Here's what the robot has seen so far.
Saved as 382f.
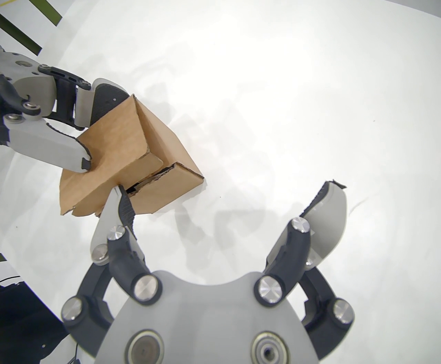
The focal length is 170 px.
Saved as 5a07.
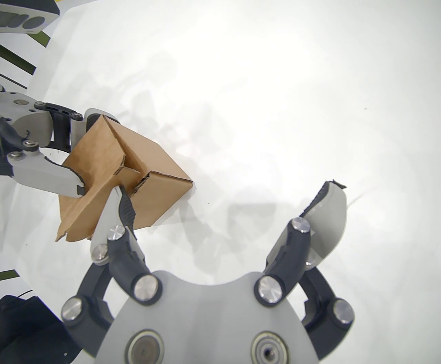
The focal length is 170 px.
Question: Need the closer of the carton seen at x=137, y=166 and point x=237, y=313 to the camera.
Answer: The carton seen at x=137, y=166 and point x=237, y=313 differ in depth, and the closer of them is point x=237, y=313.

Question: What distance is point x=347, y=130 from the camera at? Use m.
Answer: From where the picture was taken, point x=347, y=130 is about 0.155 m away.

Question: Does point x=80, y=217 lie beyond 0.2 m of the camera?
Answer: no

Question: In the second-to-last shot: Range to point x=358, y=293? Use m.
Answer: The depth of point x=358, y=293 is 0.145 m.

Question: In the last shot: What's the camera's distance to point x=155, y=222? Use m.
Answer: The range from the camera to point x=155, y=222 is 0.205 m.

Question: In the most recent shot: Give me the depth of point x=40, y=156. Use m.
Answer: Looking through the camera, point x=40, y=156 is about 0.114 m away.

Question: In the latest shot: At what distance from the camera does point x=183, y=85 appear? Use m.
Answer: The distance from the camera to point x=183, y=85 is 0.220 m.

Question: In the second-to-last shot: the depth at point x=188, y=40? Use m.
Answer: From the lens, point x=188, y=40 is about 0.243 m away.

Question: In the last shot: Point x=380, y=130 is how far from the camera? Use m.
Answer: The depth of point x=380, y=130 is 0.145 m.

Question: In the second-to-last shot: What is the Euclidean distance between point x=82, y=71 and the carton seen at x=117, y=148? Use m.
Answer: The vector from point x=82, y=71 to the carton seen at x=117, y=148 has a length of 0.301 m.

